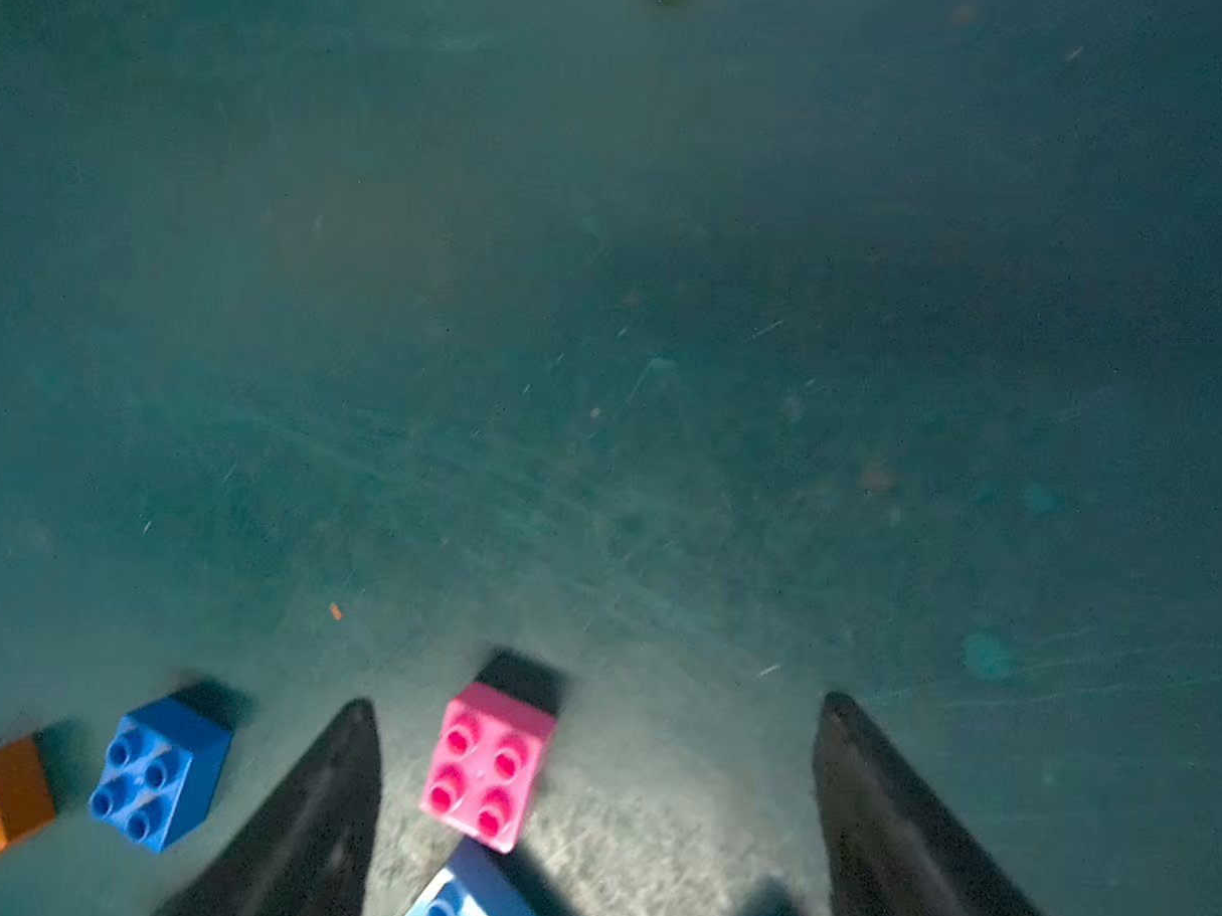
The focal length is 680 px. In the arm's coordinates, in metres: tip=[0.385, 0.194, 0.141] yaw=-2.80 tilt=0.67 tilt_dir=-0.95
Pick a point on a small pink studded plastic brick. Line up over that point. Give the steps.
Small pink studded plastic brick: at (498, 733)
Where the gripper would land: (680, 626)
Offset right in the picture: about -0.055 m
Offset up in the picture: about -0.029 m
Picture right, in the arm's axes = (cos(yaw), sin(yaw)) = (cos(-2.80), sin(-2.80)) = (-0.942, -0.335)
Picture up, in the arm's axes = (-sin(yaw), cos(yaw)) = (0.335, -0.942)
Move = offset right * picture right + offset up * picture up = -0.055 * (-0.942, -0.335) + (-0.029) * (0.335, -0.942) = (0.042, 0.046) m
Target = tip + move = (0.385, 0.194) + (0.042, 0.046) = (0.427, 0.240) m
Length of the move = sqrt(0.042^2 + 0.046^2) = 0.062 m
Lined up already (within 0.02 m)? 0.062 >= 0.02, so no
